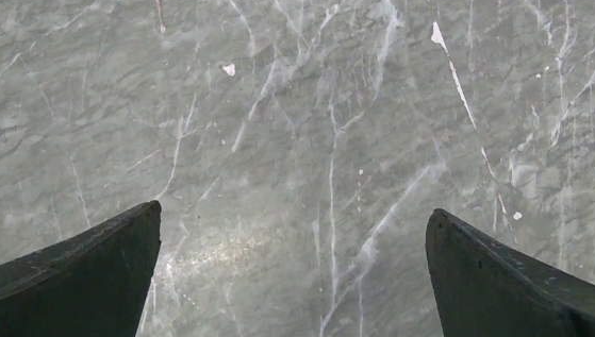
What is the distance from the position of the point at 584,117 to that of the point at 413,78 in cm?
14.6

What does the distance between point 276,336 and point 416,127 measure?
19.6 cm

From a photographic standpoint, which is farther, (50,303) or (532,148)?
(532,148)

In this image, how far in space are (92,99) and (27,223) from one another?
0.108m

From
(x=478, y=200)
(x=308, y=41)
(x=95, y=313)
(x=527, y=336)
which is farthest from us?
(x=308, y=41)

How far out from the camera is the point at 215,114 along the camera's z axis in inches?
14.67

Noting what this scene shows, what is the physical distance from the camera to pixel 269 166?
0.364 meters

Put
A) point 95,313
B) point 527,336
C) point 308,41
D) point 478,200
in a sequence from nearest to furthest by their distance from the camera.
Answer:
point 527,336
point 95,313
point 478,200
point 308,41

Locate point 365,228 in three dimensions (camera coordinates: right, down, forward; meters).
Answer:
(0.053, 0.046, 0.355)

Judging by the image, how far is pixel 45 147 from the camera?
36.8 cm

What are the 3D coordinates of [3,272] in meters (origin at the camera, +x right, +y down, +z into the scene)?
(-0.057, 0.020, 0.090)

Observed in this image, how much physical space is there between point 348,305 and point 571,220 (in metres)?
0.189

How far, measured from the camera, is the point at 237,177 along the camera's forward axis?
36.3cm

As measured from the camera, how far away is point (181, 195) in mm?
360

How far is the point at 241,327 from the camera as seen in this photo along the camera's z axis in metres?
0.341

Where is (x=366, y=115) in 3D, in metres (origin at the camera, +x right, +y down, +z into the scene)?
(0.057, -0.043, 0.372)

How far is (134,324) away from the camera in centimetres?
12.8

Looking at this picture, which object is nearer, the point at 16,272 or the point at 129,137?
the point at 16,272

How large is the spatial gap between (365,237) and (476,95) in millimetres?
151

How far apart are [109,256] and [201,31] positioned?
1.016 feet

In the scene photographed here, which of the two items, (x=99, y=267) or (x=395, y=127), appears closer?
(x=99, y=267)

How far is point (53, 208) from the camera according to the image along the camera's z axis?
1.176 ft

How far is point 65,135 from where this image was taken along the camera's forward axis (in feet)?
1.212
